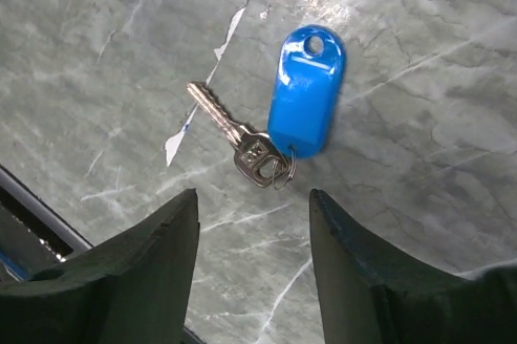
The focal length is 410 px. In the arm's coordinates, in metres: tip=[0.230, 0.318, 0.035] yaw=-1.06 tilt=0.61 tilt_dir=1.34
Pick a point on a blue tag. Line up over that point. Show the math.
Blue tag: at (311, 66)
Going straight down, the gripper lands at: (278, 172)
Offset right in the picture ≈ 0.014 m
Offset up in the picture ≈ 0.047 m
Picture right, in the arm's axes = (cos(yaw), sin(yaw)) = (cos(-1.06), sin(-1.06)) = (0.489, -0.872)
Picture up, in the arm's axes = (-sin(yaw), cos(yaw)) = (0.872, 0.489)
Move = offset right × picture right + offset up × picture up = 0.014 × (0.489, -0.872) + 0.047 × (0.872, 0.489) = (0.048, 0.011) m
Target = tip + move = (0.230, 0.318) + (0.048, 0.011) = (0.278, 0.329) m
Length of the move = √(0.048² + 0.011²) = 0.049 m
Already lined up (within 0.02 m)? 0.049 ≥ 0.02, so no
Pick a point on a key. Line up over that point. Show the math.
Key: at (262, 165)
Going straight down, the gripper lands at: (278, 172)
Offset right in the picture ≈ -0.007 m
Offset up in the picture ≈ 0.003 m
Picture right, in the arm's axes = (cos(yaw), sin(yaw)) = (cos(-1.06), sin(-1.06)) = (0.489, -0.872)
Picture up, in the arm's axes = (-sin(yaw), cos(yaw)) = (0.872, 0.489)
Move = offset right × picture right + offset up × picture up = -0.007 × (0.489, -0.872) + 0.003 × (0.872, 0.489) = (-0.001, 0.008) m
Target = tip + move = (0.230, 0.318) + (-0.001, 0.008) = (0.229, 0.326) m
Length of the move = √((-0.001)² + 0.008²) = 0.008 m
Already lined up (within 0.02 m)? 0.008 < 0.02, so yes
